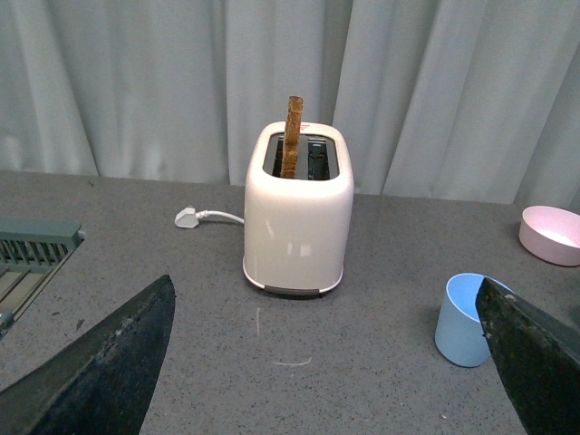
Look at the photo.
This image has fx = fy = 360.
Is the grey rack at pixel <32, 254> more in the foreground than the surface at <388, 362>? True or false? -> False
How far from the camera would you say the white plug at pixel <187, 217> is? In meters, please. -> 0.583
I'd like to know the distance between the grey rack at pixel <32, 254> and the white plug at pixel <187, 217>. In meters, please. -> 0.264
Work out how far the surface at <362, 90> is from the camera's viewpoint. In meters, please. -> 0.598
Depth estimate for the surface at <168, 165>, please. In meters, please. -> 0.715
